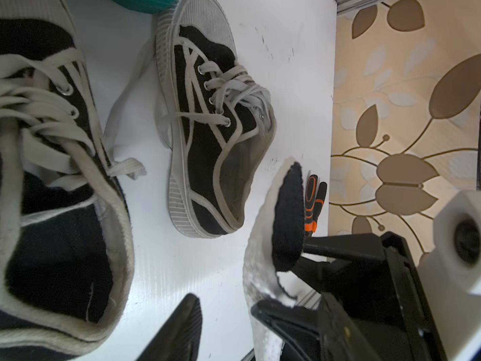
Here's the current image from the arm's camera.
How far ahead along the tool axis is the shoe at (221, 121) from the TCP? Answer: about 13.8cm
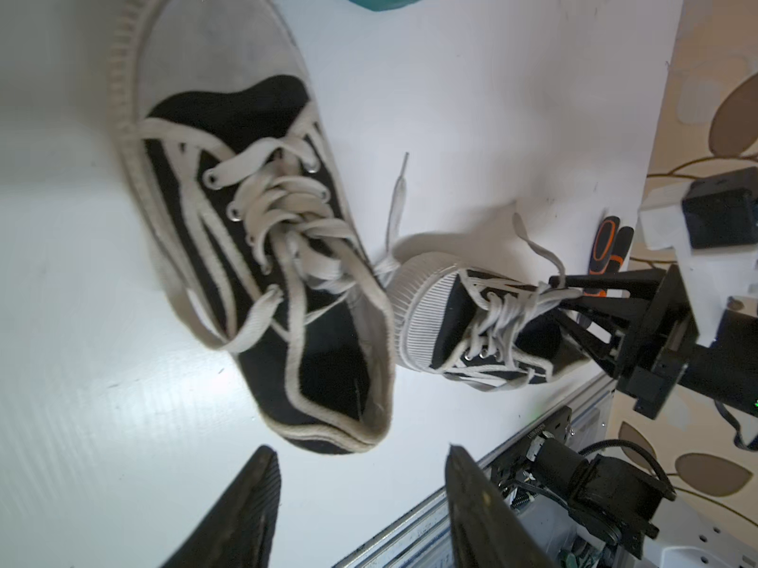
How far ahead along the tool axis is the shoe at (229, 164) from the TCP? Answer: about 8.1cm
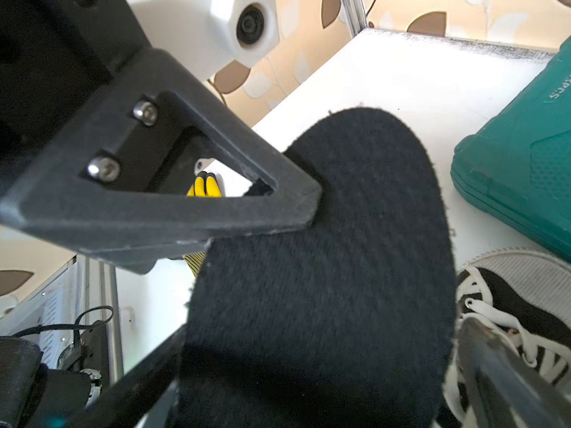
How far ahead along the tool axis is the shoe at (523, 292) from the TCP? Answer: about 9.0cm
